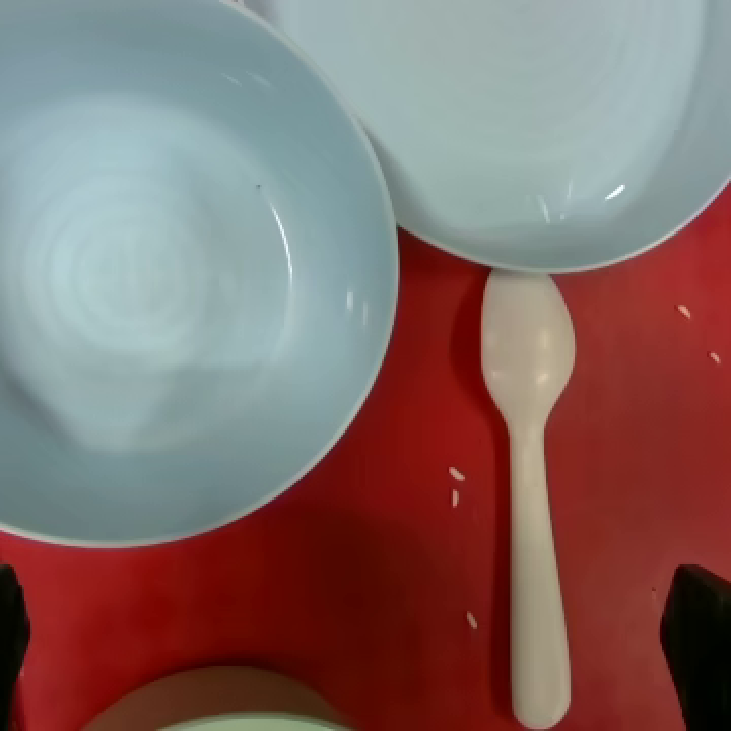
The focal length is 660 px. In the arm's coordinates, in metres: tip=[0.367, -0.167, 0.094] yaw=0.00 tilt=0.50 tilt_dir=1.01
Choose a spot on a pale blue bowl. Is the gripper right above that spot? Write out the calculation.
Pale blue bowl: pixel (86, 264)
Where the gripper would land: (279, 509)
Offset right in the picture ≈ -0.045 m
Offset up in the picture ≈ 0.056 m
Picture right, in the arm's axes = (cos(yaw), sin(yaw)) = (cos(0.00), sin(0.00)) = (1.000, 0.000)
Picture up, in the arm's axes = (-sin(yaw), cos(yaw)) = (0.000, 1.000)
Move = offset right * picture right + offset up * picture up = -0.045 * (1.000, 0.000) + 0.056 * (0.000, 1.000) = (-0.045, 0.056) m
Target = tip + move = (0.367, -0.167) + (-0.045, 0.056) = (0.322, -0.111) m
Distance to move = sqrt((-0.045)^2 + 0.056^2) = 0.072 m
Lined up (within 0.02 m)? 0.072 >= 0.02, so no
